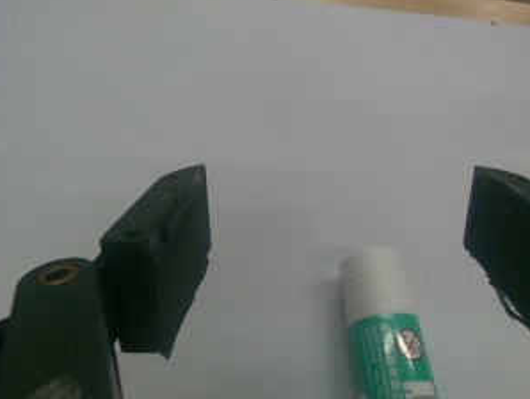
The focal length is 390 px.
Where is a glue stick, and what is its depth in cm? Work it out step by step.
Position in the image: (388, 355)
Edge pixels: (349, 336), (416, 320)
Size in pixels = √((416 - 349)² + (336 - 320)²) = 69 px
True size ≈ 2.4 cm
Depth = focal length × true size / size in pixels = 390 × 2.4 / 69 = 13.6 cm
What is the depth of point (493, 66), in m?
0.305
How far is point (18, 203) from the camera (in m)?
0.163
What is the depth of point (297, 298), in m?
0.158
